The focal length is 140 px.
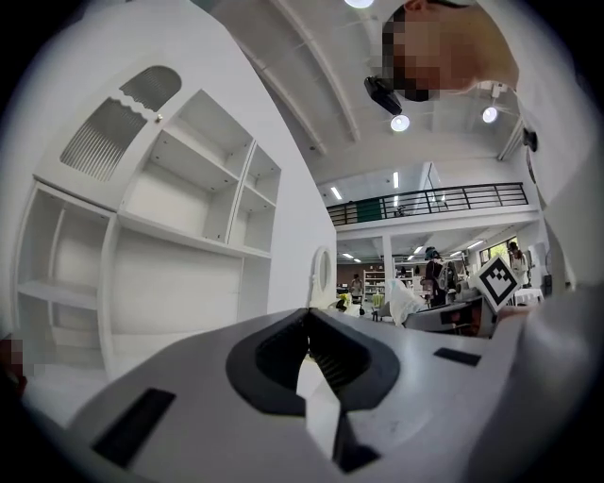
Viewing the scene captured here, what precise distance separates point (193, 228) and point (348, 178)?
5.406m

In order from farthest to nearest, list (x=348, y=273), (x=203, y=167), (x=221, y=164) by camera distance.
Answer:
1. (x=348, y=273)
2. (x=221, y=164)
3. (x=203, y=167)

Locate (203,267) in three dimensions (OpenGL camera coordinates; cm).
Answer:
(-54.7, -14.9, -66.4)

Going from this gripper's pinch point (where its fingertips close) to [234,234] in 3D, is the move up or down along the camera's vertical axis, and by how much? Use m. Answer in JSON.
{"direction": "up", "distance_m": 0.087}

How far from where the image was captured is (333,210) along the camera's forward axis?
481.7 cm

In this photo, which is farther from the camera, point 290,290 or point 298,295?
point 298,295

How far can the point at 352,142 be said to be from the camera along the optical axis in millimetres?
4782

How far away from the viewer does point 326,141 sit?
4.835 m

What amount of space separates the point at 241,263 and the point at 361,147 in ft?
18.987

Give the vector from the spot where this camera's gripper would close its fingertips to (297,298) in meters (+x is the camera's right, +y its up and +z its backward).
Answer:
(-0.082, -0.543, -1.267)

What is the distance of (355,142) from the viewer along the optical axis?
4.738 m

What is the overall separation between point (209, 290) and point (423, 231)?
469.3 centimetres

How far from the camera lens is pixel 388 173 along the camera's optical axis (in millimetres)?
4606

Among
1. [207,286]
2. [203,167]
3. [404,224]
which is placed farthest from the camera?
[404,224]

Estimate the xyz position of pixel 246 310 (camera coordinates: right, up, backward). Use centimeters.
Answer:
(-35.6, -43.5, -78.1)

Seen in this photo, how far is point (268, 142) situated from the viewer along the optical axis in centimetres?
116.8

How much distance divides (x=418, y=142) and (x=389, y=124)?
1.257 meters

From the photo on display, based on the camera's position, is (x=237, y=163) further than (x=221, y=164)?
No

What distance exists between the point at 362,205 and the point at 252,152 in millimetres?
4374

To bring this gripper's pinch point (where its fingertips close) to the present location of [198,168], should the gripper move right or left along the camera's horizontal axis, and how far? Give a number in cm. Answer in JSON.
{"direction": "left", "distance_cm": 48.0}

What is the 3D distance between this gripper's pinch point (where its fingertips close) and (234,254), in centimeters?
73.4

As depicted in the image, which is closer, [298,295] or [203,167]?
[203,167]

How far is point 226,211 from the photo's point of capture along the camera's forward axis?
0.594 m

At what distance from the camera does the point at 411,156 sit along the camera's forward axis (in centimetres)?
381.2

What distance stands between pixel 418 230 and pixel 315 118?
4.897 m

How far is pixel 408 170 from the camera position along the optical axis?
4.428m

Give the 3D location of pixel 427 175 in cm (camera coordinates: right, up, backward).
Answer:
(486.4, 255.5, -436.5)
